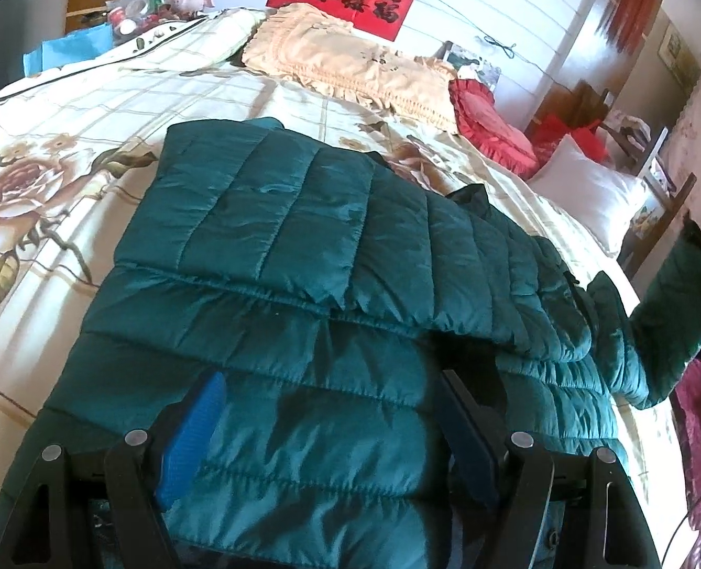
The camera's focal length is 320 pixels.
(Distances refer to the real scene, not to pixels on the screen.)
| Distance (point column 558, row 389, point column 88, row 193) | 43.6 centimeters |
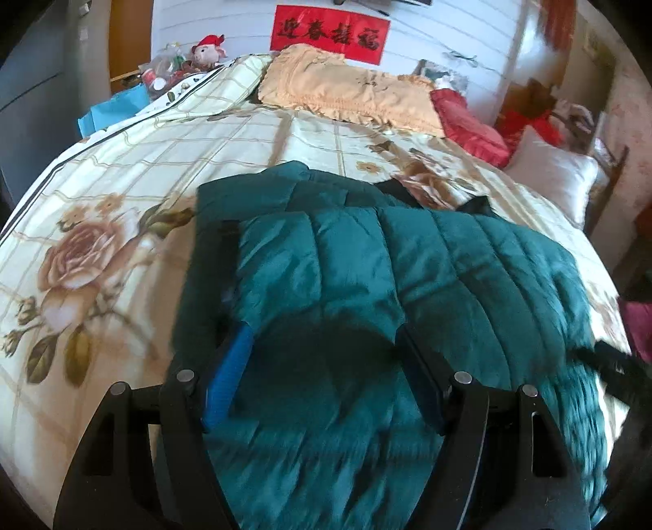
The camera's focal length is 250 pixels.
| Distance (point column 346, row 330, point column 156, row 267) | 18.3 centimeters |
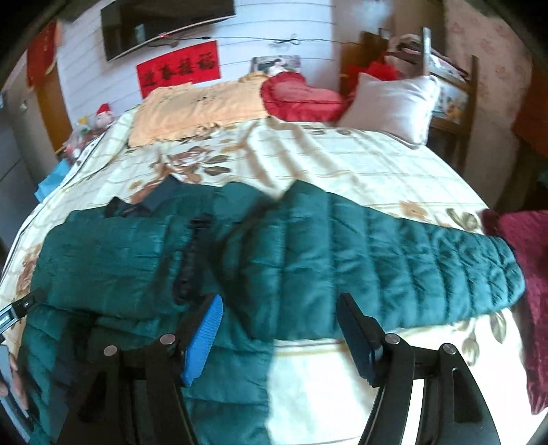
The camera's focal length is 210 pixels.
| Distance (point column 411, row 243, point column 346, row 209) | 9.3 centimeters |
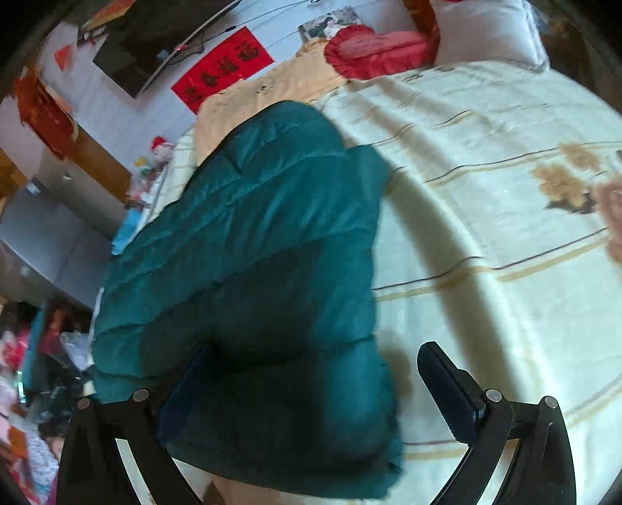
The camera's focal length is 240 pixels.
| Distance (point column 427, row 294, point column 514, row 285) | 5.7 centimeters |
